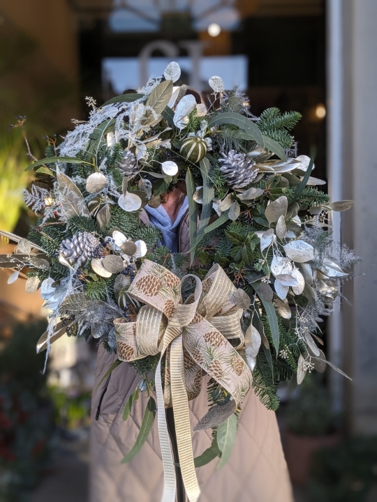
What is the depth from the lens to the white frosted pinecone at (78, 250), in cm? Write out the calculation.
Edges: (63, 257), (99, 239)
Actual span across the view ≈ 6.3 cm
Span in the image = sqrt((99 - 63)^2 + (257 - 239)^2) = 40 px
Focal length ≈ 480 px
Distance from the camera = focal length * actual span / span in the image = 480 * 6.3 / 40 = 75.6 cm
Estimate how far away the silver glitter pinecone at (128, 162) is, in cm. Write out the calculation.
Edges: (128, 150), (128, 177)
Actual span across the view ≈ 4.6 cm
Span in the image = 177 - 150 = 27 px
Distance from the camera = focal length * actual span / span in the image = 480 * 4.6 / 27 = 81.8 cm
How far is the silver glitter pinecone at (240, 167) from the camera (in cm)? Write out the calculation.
Edges: (234, 150), (234, 189)
Actual span across the view ≈ 6.6 cm
Span in the image = 189 - 150 = 39 px
Distance from the camera = focal length * actual span / span in the image = 480 * 6.6 / 39 = 81.2 cm
